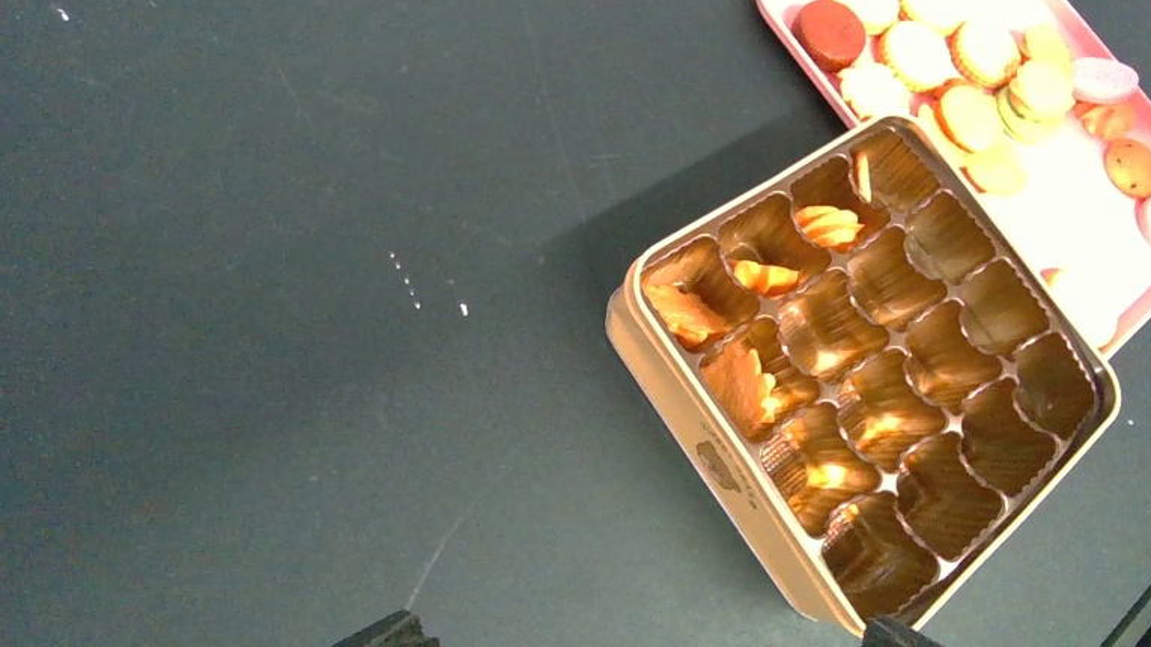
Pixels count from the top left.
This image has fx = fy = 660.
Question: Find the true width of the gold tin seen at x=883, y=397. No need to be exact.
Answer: 7 inches

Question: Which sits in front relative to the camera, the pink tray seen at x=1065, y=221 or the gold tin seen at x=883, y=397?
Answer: the gold tin

